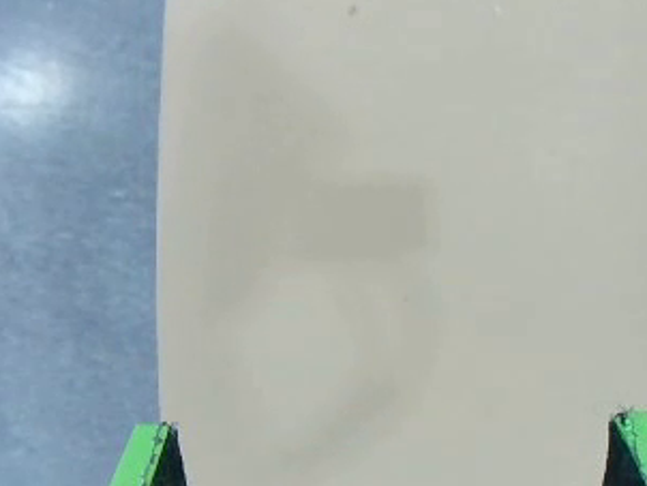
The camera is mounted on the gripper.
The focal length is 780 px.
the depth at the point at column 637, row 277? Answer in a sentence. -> Looking through the camera, the point at column 637, row 277 is about 31.4 centimetres away.
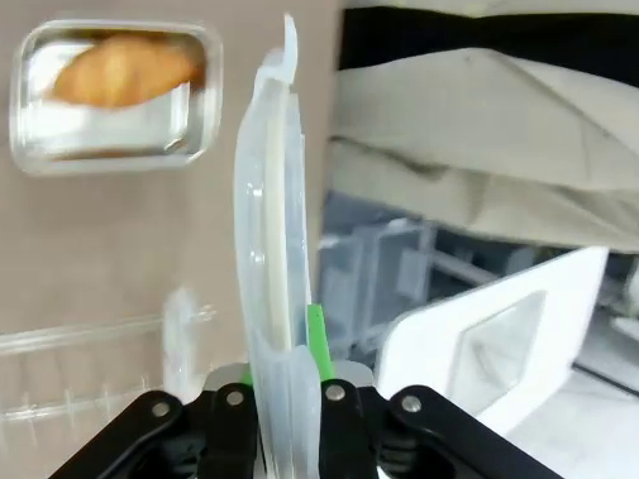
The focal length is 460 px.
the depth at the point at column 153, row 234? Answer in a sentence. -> Looking through the camera, the point at column 153, row 234 is about 47.3 centimetres away.
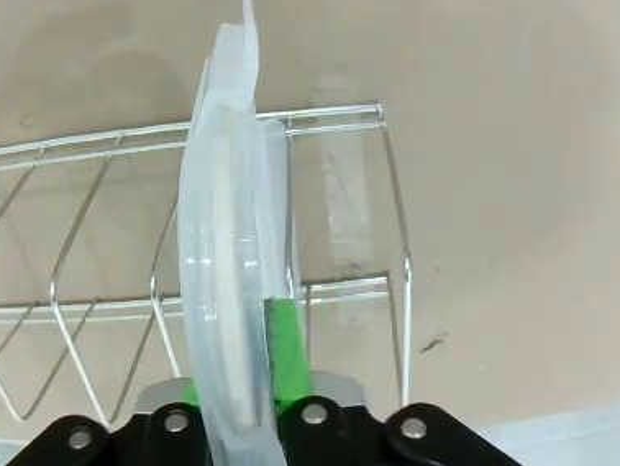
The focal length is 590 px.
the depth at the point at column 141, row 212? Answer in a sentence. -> Looking through the camera, the point at column 141, row 212 is about 26.4 centimetres away.
